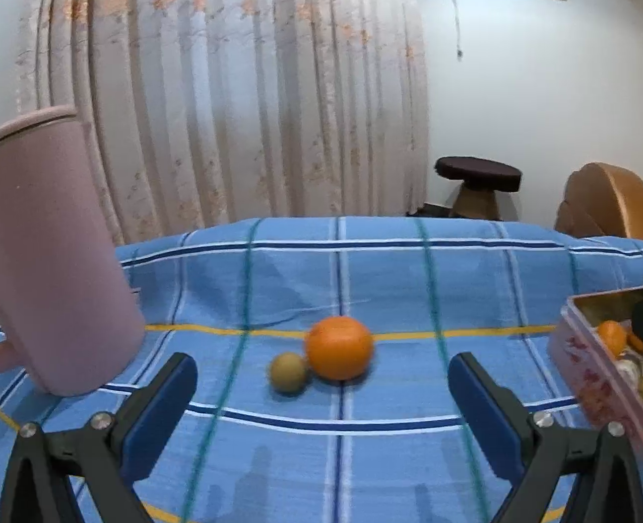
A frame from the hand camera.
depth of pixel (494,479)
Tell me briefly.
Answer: The depth is 11.6 centimeters.
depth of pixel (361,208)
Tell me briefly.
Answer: The depth is 170.4 centimeters.
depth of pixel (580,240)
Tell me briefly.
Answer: The depth is 24.4 centimeters.
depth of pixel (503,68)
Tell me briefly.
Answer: The depth is 166.0 centimeters.
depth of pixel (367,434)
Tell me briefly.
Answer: The depth is 16.0 centimeters.
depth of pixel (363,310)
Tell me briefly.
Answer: The depth is 24.2 centimeters.
